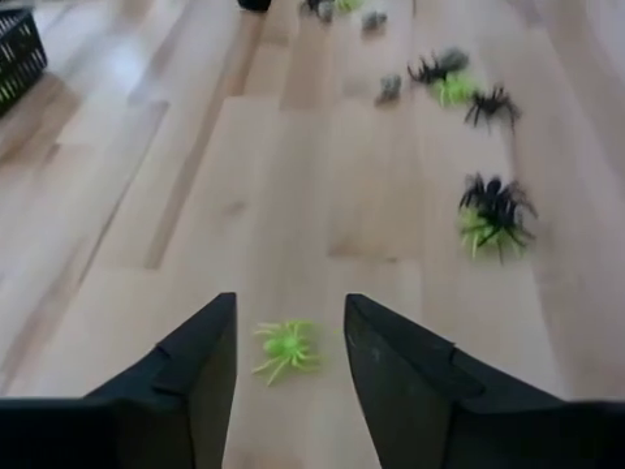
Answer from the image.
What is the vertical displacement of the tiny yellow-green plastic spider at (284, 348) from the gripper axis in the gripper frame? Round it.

Down: 0.05 meters

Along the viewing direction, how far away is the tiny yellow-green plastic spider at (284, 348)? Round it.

0.18 meters

